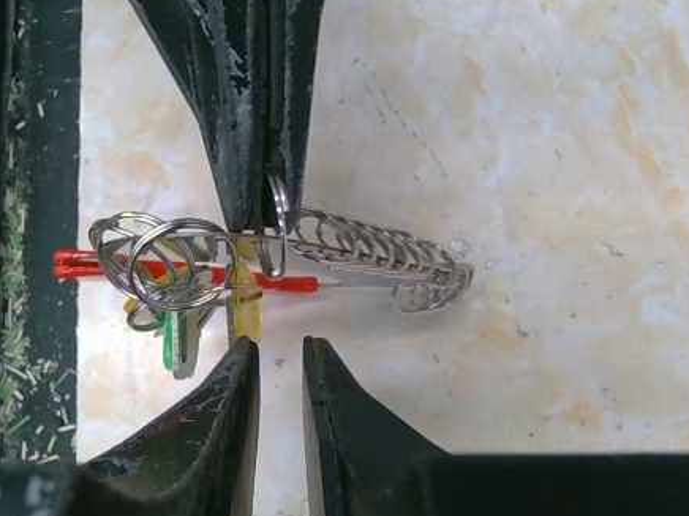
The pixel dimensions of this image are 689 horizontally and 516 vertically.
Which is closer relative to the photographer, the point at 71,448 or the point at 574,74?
the point at 71,448

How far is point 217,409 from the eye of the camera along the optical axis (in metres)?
0.096

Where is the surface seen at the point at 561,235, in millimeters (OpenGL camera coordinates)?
(92, 9, -272)

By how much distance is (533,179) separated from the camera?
27.6 centimetres

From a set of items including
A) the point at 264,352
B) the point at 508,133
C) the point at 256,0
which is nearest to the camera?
the point at 256,0

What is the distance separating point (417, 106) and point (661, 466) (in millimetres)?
257

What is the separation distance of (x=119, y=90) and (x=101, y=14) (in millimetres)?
39

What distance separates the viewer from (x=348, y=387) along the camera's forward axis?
0.109 metres

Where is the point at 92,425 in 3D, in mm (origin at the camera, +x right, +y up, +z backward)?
(-104, -69, -247)

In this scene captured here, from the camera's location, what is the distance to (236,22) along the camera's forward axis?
0.345 feet

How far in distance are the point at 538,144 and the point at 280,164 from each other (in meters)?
0.189

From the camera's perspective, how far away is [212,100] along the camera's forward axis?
12.1 cm

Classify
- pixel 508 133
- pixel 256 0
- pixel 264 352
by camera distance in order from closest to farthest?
pixel 256 0 < pixel 264 352 < pixel 508 133

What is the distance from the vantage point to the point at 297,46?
108 mm

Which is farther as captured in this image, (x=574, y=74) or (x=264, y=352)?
(x=574, y=74)

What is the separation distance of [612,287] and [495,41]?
4.77 inches

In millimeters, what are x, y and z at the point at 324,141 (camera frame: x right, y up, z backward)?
(-9, 52, -275)

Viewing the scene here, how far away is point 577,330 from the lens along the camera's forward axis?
10.40 inches

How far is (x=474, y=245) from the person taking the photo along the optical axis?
0.269 metres

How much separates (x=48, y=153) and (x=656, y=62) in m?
0.283

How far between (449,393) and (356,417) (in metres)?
0.171

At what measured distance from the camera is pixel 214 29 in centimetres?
10.7

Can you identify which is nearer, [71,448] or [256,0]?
[256,0]
